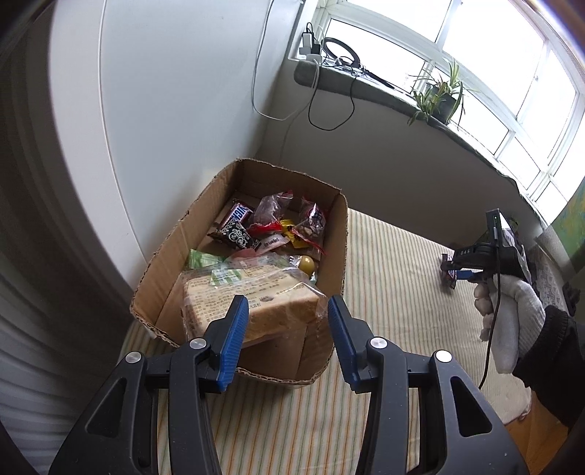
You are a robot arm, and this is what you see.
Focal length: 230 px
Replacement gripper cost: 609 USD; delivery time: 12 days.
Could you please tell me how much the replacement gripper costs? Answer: The replacement gripper costs 609 USD.
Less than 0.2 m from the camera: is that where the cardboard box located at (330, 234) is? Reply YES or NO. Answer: NO
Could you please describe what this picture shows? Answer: A dark two-fingered gripper is above an open brown container holding packaged items, with a window, a plant and a gloved hand holding a dark device in the background.
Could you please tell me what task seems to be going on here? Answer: Sorting or packing items
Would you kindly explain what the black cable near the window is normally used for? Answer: A cable is normally used to carry power or data between devices.
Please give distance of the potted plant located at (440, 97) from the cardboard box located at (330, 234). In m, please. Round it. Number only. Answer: 0.62
